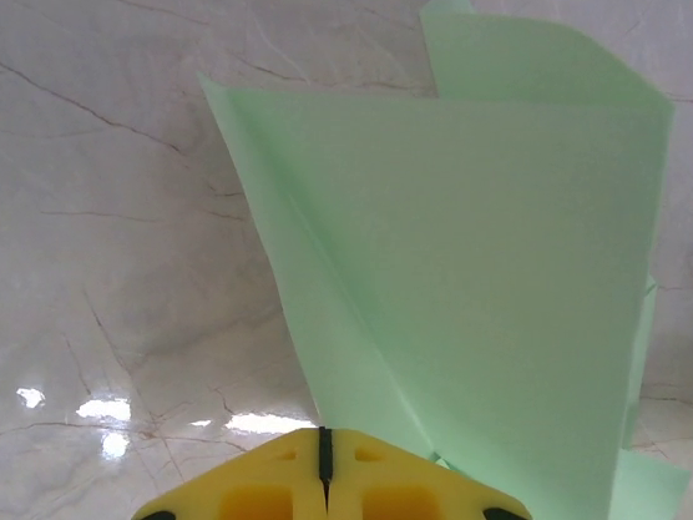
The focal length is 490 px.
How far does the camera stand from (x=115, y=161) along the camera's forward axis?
0.338 feet

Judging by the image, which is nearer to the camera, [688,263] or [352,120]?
[352,120]

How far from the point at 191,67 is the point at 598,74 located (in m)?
0.10

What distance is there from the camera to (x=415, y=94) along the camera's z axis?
0.381 ft

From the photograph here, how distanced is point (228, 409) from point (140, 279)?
38mm

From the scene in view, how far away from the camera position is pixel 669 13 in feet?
0.42

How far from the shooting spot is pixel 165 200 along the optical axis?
107 millimetres

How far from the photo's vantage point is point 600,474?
148 millimetres

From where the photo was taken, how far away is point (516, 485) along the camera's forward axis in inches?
5.72

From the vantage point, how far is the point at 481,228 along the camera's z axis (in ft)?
0.41

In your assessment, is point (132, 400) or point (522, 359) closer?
point (132, 400)

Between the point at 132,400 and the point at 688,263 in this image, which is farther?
the point at 688,263

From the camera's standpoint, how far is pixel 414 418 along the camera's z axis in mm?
136

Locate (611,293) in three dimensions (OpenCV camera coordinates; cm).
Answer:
(7.3, 0.9, 13.7)

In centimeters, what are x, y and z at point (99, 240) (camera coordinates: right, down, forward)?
(-5.4, -0.4, 10.5)

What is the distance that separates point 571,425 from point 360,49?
118 millimetres

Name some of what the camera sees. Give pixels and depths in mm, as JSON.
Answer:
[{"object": "paper plane", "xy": [480, 246], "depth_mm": 126}]

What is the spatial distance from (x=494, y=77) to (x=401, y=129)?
0.03 meters
